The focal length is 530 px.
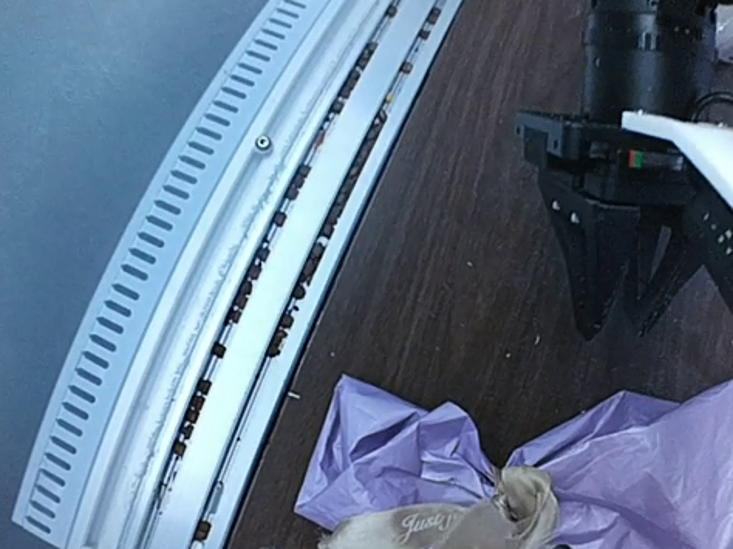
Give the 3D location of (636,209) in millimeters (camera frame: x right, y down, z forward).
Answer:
(102, -26, 180)

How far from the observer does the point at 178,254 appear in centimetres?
30.0

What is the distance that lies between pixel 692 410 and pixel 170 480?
11.95 inches

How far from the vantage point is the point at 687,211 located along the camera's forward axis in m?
0.147

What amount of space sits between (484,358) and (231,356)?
15.5 centimetres

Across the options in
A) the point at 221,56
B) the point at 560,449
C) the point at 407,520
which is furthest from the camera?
the point at 221,56

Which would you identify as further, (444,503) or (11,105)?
(11,105)

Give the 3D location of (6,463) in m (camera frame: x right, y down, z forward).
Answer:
(-0.221, 0.111, 0.254)

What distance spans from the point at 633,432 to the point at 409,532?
132mm

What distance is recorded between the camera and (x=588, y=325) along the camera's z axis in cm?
22.6

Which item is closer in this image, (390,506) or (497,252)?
(390,506)

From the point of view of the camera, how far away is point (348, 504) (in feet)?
0.807

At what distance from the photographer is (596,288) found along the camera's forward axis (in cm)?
20.9

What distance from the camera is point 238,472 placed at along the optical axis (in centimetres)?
28.2

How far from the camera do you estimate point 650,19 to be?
6.27 inches

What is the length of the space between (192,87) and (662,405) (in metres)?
0.372

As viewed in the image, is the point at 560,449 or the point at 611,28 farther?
the point at 560,449

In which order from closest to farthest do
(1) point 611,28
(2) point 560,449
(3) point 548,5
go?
1. (1) point 611,28
2. (2) point 560,449
3. (3) point 548,5

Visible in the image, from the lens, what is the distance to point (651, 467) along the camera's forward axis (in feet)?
0.798

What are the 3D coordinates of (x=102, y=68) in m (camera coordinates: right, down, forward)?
(-0.185, -0.143, 0.317)

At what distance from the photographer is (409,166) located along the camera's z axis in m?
0.341

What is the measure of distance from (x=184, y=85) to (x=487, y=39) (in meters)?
0.229

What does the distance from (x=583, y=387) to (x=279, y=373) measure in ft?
0.656
